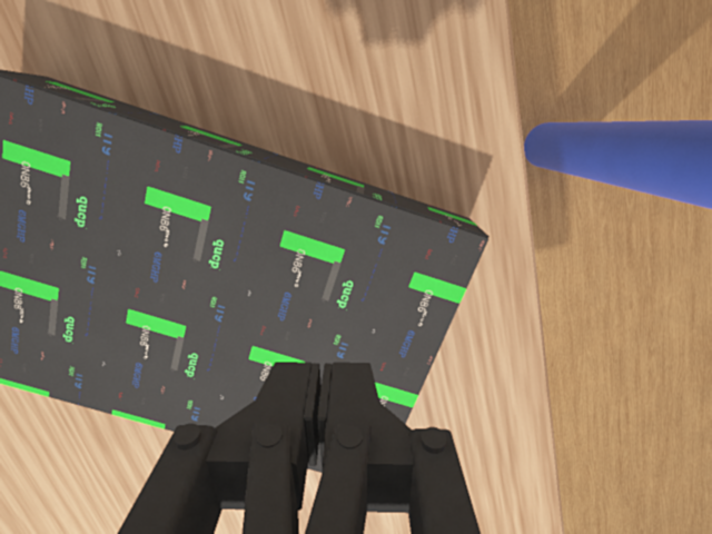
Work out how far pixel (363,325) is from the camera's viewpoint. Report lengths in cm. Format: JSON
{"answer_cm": 17.8}
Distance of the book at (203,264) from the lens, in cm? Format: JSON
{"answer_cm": 17.1}
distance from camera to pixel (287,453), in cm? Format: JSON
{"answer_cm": 7.2}
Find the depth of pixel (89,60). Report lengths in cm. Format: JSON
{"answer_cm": 18.0}
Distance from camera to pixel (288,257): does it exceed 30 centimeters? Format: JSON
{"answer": false}
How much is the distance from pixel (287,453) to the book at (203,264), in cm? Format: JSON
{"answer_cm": 11.7}
